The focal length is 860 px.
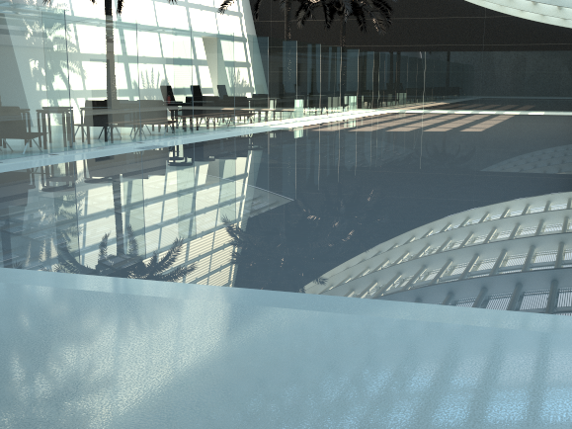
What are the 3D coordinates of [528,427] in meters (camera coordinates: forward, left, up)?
(3.45, -0.99, -0.87)

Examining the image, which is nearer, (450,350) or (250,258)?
(450,350)

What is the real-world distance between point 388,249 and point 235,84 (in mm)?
18364

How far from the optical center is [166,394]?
3.80 meters

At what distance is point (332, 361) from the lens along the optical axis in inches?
169

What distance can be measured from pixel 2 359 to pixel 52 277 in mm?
2049

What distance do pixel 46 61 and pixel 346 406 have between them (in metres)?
14.1

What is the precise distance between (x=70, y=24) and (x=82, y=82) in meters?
1.13

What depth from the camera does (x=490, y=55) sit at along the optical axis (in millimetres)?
40431

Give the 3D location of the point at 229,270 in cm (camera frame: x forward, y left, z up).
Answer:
(662, 43, -43)

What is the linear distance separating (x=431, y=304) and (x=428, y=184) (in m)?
6.88

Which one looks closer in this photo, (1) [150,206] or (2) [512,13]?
(1) [150,206]

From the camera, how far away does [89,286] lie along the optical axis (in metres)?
6.00

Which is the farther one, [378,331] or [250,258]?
[250,258]

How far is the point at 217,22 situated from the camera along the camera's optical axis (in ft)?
134

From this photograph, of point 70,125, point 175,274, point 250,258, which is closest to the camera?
point 175,274

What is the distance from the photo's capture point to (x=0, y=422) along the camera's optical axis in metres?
3.47

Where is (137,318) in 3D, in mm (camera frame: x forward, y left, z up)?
(5067, 879, -618)

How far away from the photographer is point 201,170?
1408 centimetres

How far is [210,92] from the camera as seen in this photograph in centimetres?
2364

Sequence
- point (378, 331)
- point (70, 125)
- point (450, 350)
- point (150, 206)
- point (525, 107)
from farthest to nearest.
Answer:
point (525, 107)
point (70, 125)
point (150, 206)
point (378, 331)
point (450, 350)

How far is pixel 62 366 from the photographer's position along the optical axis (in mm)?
4195

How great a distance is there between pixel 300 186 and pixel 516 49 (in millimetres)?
31910
